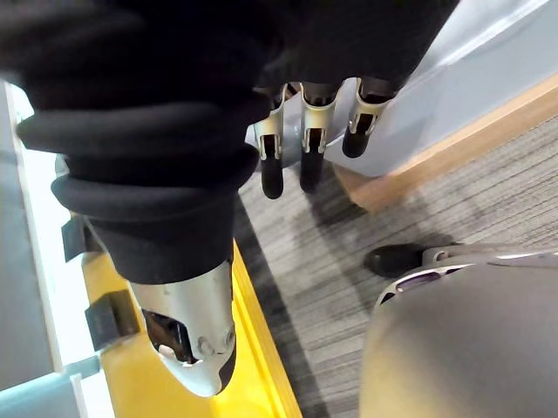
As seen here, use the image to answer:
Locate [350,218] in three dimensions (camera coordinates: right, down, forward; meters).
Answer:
(0.174, -0.001, 0.592)

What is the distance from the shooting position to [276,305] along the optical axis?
0.661 m

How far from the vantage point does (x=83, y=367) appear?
29.30 inches

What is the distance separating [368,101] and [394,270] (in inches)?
19.46

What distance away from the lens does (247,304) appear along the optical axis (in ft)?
1.645

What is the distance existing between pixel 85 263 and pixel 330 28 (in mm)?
762

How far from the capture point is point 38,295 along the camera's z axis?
0.755 m

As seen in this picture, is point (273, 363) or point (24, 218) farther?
point (24, 218)

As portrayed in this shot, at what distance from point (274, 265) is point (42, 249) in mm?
718

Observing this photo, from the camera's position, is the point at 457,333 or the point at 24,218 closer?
the point at 457,333

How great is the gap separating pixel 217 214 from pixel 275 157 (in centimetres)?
10.5

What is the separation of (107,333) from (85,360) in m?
0.319

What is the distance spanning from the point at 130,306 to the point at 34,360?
14.40 inches

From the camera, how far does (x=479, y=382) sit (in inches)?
3.42

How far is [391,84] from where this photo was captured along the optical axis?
9.7 cm

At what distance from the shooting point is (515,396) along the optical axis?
77 millimetres

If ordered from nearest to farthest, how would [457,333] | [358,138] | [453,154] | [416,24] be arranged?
[416,24]
[457,333]
[358,138]
[453,154]

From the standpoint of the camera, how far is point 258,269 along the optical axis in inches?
27.23

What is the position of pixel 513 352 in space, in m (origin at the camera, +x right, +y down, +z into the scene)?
(0.081, 0.045, 0.089)

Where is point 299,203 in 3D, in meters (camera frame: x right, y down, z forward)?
(0.068, -0.038, 0.652)

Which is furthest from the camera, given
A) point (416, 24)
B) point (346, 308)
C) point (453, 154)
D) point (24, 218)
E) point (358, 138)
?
point (24, 218)

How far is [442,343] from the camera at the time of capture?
0.352 ft

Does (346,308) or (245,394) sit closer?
(245,394)
